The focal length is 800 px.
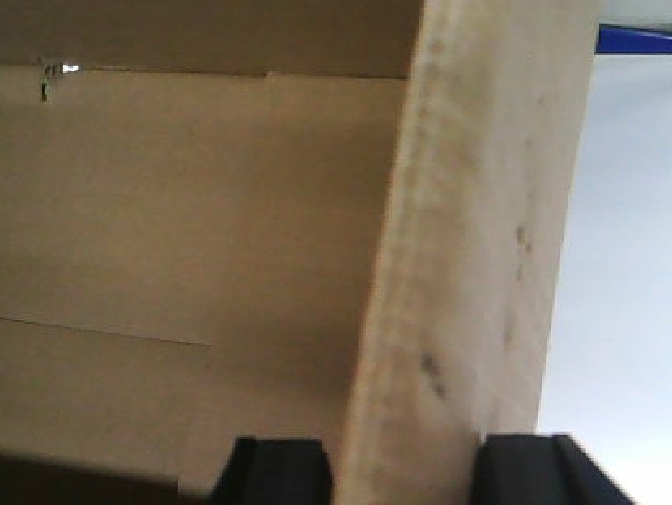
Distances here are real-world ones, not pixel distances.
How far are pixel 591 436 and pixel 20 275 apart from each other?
13.39 inches

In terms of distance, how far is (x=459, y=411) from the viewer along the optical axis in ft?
0.315

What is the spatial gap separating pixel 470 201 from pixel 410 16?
24.0cm

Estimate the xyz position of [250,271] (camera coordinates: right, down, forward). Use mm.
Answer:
(-39, 9, 374)

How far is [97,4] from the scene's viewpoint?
1.143 ft

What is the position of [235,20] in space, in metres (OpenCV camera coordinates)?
(-0.040, -0.095, 0.341)

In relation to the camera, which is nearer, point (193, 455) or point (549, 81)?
point (549, 81)

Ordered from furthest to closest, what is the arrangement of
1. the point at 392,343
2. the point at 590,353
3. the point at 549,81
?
the point at 590,353, the point at 549,81, the point at 392,343

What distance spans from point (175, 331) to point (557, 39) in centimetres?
27.2

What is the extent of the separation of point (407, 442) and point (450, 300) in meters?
0.017

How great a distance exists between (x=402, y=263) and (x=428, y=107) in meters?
0.017

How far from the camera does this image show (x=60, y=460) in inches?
14.79

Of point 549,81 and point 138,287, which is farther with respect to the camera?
point 138,287

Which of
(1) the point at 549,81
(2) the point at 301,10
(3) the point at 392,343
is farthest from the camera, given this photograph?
(2) the point at 301,10

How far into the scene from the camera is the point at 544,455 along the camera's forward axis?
3.88 inches

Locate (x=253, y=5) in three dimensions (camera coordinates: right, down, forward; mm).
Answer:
(-32, -97, 326)

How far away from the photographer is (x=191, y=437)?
363 mm

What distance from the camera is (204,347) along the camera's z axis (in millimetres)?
370

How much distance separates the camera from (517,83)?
107 millimetres

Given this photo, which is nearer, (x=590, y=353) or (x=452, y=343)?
(x=452, y=343)

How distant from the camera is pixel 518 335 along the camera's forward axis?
144mm

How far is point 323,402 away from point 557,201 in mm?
201

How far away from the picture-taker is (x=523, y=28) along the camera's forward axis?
107 mm
